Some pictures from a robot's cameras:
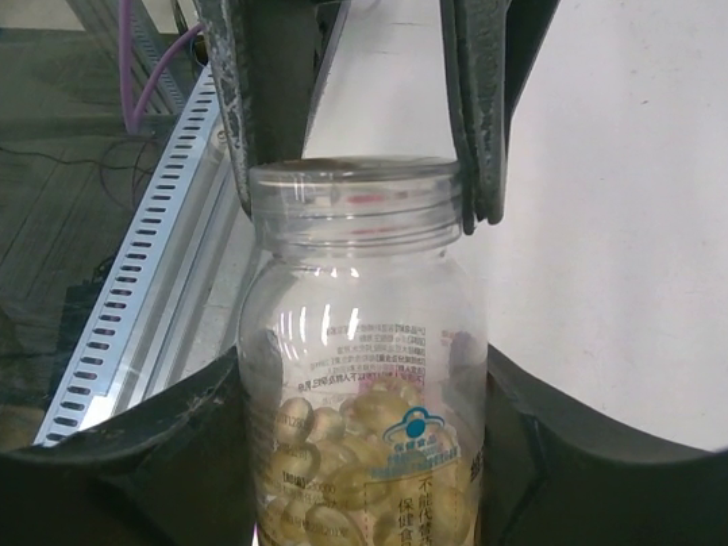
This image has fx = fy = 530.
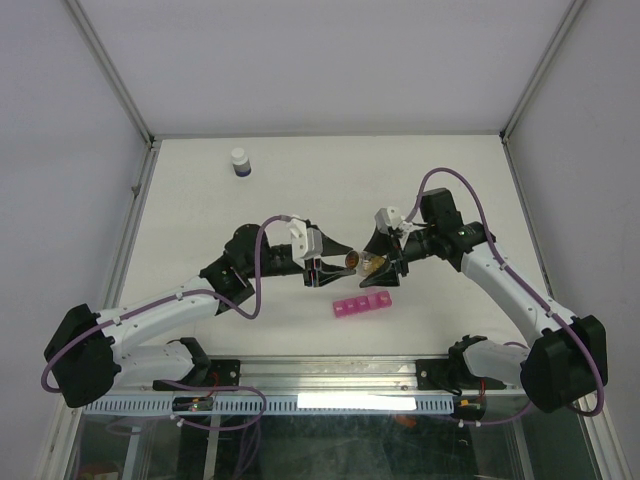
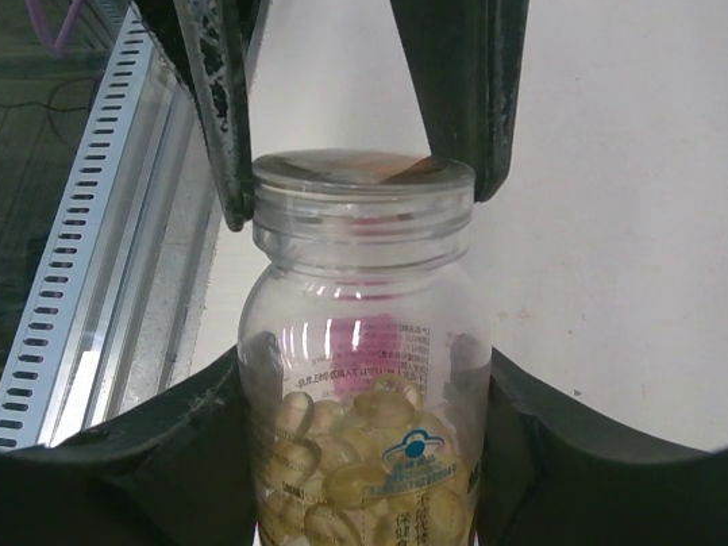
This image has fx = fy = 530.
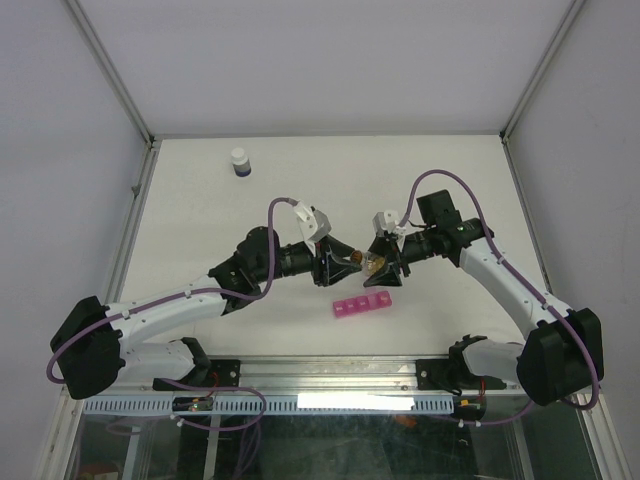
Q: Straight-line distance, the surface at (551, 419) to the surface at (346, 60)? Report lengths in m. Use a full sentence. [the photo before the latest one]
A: distance from the surface at (551, 419) to the surface at (346, 60) is roughly 0.365 m
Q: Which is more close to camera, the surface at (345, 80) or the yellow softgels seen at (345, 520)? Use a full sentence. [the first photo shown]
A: Of the surface at (345, 80) and the yellow softgels seen at (345, 520), the one in front from the camera's view is the yellow softgels seen at (345, 520).
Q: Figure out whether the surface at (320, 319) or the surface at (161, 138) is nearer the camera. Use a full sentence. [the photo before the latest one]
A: Of the surface at (320, 319) and the surface at (161, 138), the one nearer the lens is the surface at (320, 319).
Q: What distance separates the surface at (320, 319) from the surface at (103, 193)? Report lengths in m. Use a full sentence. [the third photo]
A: In the real scene, the surface at (320, 319) and the surface at (103, 193) are separated by 0.352 m, point to point.
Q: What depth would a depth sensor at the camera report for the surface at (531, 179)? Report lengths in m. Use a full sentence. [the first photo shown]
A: Measured from the camera, the surface at (531, 179) is 0.402 m away.
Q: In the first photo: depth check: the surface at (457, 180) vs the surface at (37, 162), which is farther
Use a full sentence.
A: Of the surface at (457, 180) and the surface at (37, 162), the one sitting further away is the surface at (37, 162).
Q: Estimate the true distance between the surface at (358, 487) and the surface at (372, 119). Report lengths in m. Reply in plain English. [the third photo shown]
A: Straight-line distance, the surface at (358, 487) to the surface at (372, 119): 0.320 m.
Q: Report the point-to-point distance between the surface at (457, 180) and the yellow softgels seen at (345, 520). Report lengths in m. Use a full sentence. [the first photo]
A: The surface at (457, 180) and the yellow softgels seen at (345, 520) sit about 0.063 m from each other.
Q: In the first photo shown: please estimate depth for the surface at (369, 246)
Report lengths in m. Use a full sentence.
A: As far as I can tell, the surface at (369, 246) is 0.086 m from the camera.
